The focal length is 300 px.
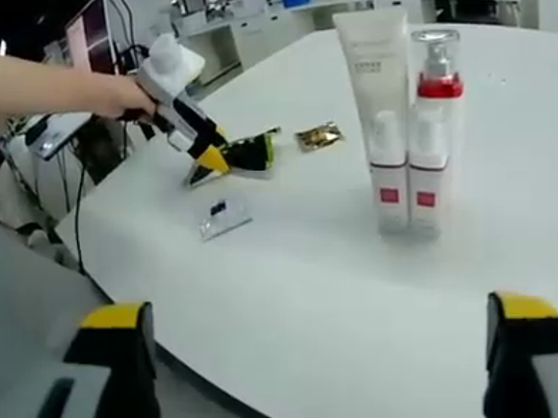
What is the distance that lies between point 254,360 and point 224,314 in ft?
0.179

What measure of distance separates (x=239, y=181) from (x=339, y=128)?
0.166 meters

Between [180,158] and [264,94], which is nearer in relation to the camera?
[180,158]

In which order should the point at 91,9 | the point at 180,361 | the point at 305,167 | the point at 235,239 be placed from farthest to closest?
the point at 91,9 > the point at 305,167 > the point at 235,239 > the point at 180,361

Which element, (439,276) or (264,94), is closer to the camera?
(439,276)

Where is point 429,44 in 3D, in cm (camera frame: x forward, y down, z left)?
(17.4, -11.9, -10.8)

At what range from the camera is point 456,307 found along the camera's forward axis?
0.619ft

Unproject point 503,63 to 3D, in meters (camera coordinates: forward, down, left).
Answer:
(0.455, -0.306, -0.482)

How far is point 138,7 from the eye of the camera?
3307 millimetres

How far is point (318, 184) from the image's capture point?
34.9 cm

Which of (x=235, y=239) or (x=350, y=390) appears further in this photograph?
(x=235, y=239)

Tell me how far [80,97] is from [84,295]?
249 mm

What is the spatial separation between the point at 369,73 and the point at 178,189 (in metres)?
0.324

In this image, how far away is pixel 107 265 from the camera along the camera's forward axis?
0.351m

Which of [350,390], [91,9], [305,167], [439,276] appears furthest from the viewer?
[91,9]

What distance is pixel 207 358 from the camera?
225 mm

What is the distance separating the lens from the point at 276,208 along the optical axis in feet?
1.110

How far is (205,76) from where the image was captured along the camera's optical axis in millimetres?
3500

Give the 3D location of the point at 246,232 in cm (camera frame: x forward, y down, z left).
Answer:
(32.4, 2.6, 3.5)

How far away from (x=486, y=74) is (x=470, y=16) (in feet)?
8.708

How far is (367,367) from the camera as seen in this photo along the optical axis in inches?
7.21

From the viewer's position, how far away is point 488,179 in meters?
0.263
